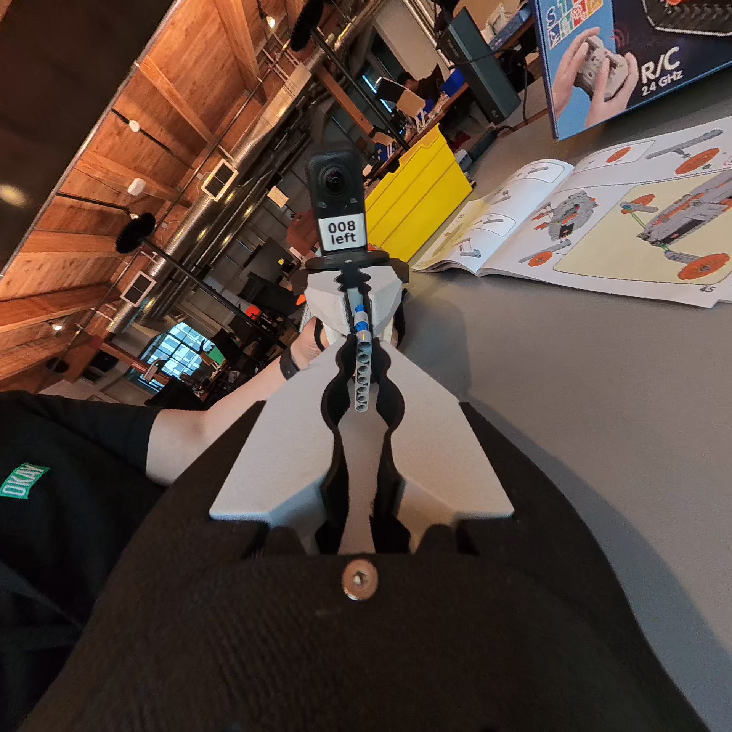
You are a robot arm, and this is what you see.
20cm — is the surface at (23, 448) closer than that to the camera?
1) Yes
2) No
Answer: 2
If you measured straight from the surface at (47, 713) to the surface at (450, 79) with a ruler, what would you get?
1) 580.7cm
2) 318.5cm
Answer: 2
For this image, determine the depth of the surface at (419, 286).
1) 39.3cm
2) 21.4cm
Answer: 1
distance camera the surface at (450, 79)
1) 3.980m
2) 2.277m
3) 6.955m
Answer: 2
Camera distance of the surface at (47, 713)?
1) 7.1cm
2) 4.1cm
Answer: 2
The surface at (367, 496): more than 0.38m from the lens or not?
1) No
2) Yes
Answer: 1
